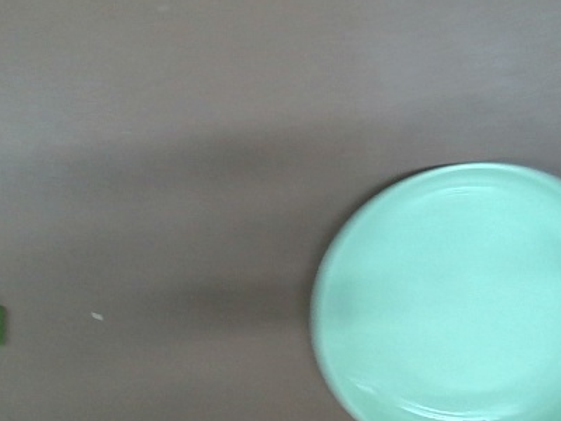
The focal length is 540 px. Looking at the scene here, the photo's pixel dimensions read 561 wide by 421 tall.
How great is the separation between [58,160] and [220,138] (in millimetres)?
112

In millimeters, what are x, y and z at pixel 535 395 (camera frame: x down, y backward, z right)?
(125, -345, 172)

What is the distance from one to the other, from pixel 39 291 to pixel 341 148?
0.235m

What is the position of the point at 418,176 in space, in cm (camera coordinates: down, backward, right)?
(-2.0, -31.7, 8.2)

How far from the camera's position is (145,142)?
36.6 centimetres

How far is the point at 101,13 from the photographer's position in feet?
1.167

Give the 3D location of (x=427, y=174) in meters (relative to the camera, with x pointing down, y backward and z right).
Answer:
(-0.021, -0.315, 0.087)

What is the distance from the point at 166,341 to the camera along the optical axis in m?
0.389

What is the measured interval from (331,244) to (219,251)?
0.249 ft

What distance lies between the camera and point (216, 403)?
0.392 metres

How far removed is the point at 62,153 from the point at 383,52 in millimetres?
219

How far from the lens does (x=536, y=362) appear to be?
1.126 feet

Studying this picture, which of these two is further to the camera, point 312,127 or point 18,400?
point 18,400

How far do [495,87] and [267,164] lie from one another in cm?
15.0

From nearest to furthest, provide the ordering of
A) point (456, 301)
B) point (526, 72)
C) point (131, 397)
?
point (526, 72) < point (456, 301) < point (131, 397)

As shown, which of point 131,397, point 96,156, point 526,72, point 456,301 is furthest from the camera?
point 131,397

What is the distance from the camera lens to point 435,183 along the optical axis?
32.6 centimetres

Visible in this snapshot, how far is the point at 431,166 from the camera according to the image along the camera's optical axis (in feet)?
1.106

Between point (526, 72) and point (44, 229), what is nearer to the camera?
point (526, 72)

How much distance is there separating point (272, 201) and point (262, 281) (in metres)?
0.055

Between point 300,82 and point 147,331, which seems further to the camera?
point 147,331

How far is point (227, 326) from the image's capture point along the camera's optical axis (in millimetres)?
379

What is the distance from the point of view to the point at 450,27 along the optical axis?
12.66 inches
